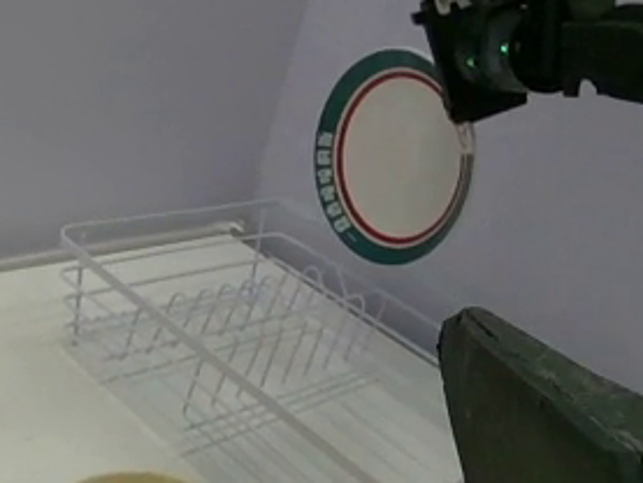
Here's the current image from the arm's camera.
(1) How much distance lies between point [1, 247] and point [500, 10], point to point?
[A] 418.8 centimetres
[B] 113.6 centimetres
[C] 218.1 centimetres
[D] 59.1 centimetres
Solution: D
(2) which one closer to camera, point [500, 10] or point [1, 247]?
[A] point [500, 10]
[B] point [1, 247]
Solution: A
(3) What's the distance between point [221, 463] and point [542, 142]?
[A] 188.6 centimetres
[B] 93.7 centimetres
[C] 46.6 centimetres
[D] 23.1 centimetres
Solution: C
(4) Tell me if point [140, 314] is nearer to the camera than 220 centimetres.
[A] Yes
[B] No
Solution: A
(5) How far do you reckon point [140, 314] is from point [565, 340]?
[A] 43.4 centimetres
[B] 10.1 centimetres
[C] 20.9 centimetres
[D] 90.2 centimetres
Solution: A
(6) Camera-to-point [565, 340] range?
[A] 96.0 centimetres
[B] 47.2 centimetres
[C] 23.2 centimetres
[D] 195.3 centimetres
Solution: A
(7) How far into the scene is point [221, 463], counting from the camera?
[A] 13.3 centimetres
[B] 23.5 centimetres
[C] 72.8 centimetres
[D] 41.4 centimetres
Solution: C
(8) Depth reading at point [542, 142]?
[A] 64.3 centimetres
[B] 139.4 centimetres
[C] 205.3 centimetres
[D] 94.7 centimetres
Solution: D
